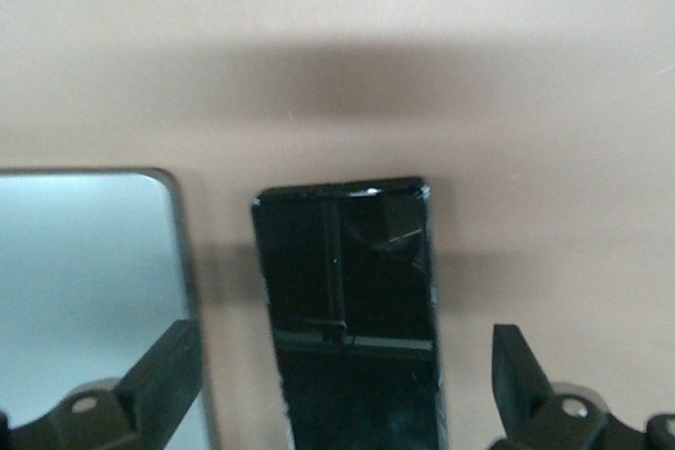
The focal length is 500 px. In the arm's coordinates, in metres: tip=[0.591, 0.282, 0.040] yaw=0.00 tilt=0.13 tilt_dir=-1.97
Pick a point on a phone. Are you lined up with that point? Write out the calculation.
Phone: pixel (351, 282)
Where the gripper would land: (360, 290)
Gap right in the image ≈ -0.004 m
Gap up in the image ≈ 0.003 m
Image right, in the arm's axes = (cos(yaw), sin(yaw)) = (cos(0.00), sin(0.00)) = (1.000, 0.000)
Image up, in the arm's axes = (-sin(yaw), cos(yaw)) = (0.000, 1.000)
Move = gap right × image right + gap up × image up = -0.004 × (1.000, 0.000) + 0.003 × (0.000, 1.000) = (-0.004, 0.003) m
New position = tip + move = (0.591, 0.282) + (-0.004, 0.003) = (0.587, 0.285) m
Length of the move = √((-0.004)² + 0.003²) = 0.005 m
Lined up (within 0.02 m)? 0.005 < 0.02, so yes
